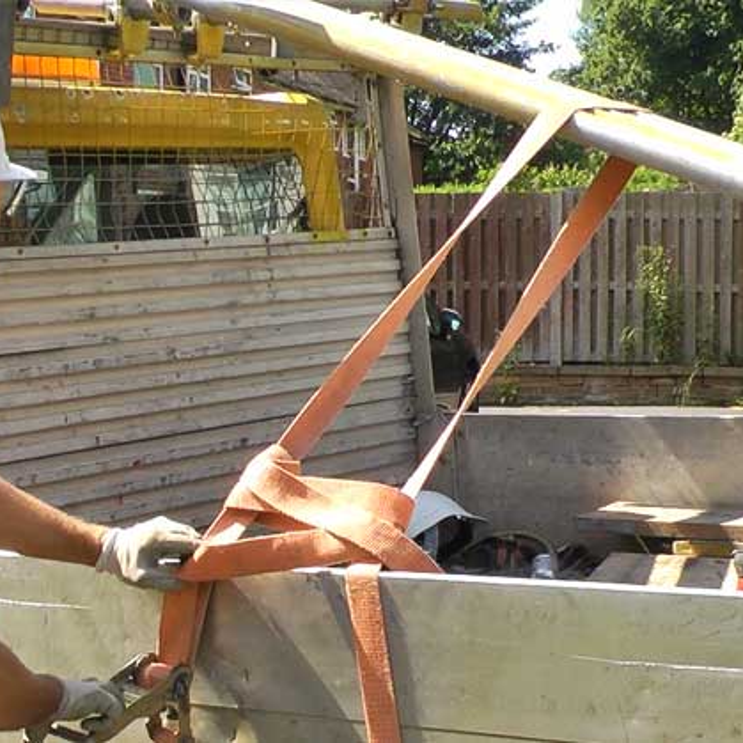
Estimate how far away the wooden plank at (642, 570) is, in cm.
390.4
